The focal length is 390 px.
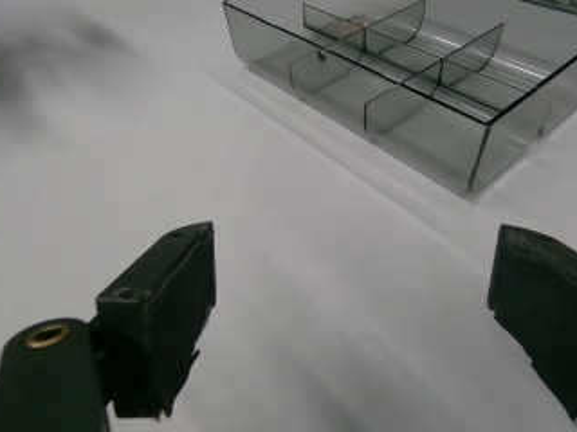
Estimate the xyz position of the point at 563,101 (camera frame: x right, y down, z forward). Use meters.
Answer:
(0.135, -0.056, 0.183)

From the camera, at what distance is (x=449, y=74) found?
0.706 feet

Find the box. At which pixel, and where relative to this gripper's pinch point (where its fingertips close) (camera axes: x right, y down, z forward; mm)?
[437, 146], offset (48, -36, 54)

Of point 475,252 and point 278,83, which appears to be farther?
point 278,83

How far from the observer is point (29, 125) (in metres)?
0.261

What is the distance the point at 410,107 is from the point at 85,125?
20.0 centimetres

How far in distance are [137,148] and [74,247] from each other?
0.070 meters

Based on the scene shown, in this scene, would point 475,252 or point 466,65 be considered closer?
point 475,252

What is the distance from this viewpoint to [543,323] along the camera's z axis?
0.077m

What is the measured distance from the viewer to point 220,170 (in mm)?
209

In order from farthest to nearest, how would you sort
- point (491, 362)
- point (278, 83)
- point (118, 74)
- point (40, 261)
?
1. point (118, 74)
2. point (278, 83)
3. point (40, 261)
4. point (491, 362)

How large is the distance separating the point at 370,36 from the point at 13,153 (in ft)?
0.747

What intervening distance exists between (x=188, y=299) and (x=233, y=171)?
5.18 inches

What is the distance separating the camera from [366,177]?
192 millimetres

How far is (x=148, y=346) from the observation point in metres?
0.065

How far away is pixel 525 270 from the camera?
0.272 feet

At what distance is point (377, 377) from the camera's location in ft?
0.427

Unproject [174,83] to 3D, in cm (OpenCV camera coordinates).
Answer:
(-7.8, -9.1, 27.4)
